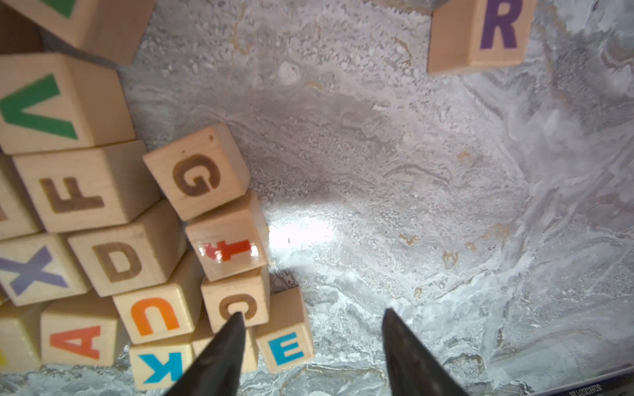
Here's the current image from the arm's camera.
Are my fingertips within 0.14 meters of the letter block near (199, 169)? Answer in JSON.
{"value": true}
